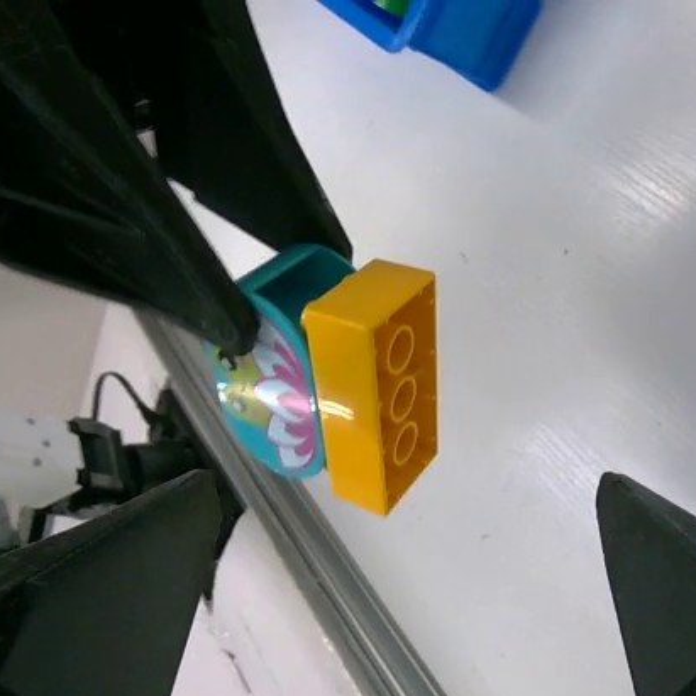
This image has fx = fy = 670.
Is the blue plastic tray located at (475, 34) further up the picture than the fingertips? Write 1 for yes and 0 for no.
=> 1.
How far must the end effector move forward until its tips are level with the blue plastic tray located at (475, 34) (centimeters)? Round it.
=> About 31cm.
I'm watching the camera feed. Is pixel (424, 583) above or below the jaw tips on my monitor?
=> Below.
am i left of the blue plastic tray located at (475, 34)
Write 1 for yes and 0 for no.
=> 1
